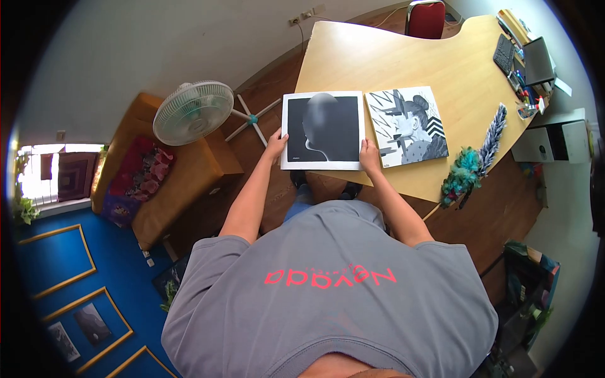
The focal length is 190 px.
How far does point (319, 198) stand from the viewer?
4.480ft

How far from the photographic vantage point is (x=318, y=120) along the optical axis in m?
0.664

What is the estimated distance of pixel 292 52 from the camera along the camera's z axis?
134.8cm

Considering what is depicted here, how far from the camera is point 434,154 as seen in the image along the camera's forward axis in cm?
63.6

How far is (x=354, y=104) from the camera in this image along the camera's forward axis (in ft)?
2.115

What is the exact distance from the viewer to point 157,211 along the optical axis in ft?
3.890

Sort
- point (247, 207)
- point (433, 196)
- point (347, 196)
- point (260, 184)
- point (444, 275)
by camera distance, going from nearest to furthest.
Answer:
1. point (444, 275)
2. point (247, 207)
3. point (260, 184)
4. point (433, 196)
5. point (347, 196)

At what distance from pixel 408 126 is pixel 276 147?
0.491 m

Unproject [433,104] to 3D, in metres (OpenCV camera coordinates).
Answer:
(0.499, -0.334, 0.611)

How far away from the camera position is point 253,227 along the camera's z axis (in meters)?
0.416

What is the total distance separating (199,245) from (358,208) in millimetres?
432

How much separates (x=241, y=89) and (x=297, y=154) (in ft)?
3.879

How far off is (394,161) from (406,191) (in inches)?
4.98

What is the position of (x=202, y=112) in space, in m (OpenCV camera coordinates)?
(-0.515, -0.363, 0.780)

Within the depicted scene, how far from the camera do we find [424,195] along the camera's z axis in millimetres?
669

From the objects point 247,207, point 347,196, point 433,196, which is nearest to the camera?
point 247,207

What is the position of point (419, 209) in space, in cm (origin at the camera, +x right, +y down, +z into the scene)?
(93.0, 18.2, 144.5)

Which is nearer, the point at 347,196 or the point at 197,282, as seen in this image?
the point at 197,282

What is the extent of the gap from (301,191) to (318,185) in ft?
0.438

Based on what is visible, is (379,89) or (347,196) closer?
(379,89)

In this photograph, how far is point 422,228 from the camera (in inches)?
15.62

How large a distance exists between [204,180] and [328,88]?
97.6 cm

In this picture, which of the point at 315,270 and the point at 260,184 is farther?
the point at 260,184
